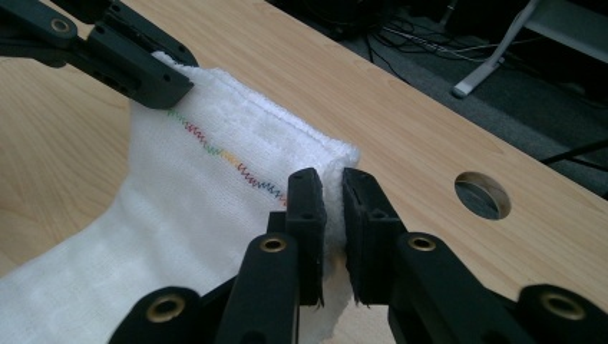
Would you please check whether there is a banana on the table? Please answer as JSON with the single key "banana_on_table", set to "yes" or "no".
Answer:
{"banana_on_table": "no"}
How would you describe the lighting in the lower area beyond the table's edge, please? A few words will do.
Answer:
Dim and shadowy.
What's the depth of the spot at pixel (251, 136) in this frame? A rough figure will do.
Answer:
12 centimeters
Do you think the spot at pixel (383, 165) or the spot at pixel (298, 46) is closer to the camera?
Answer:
the spot at pixel (383, 165)
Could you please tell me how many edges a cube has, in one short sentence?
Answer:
A cube has twelve edges.
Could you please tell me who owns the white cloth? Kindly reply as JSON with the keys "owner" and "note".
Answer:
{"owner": null, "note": "The photo can't show who owns the cloth, so I'm unable to tell."}
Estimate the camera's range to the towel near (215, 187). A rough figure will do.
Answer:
13 centimeters
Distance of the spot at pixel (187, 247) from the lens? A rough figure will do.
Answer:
16 centimeters
